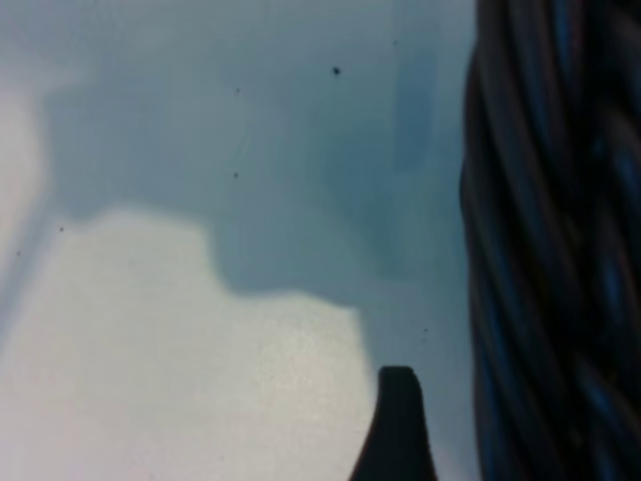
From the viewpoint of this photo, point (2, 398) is 0.146 meters away.
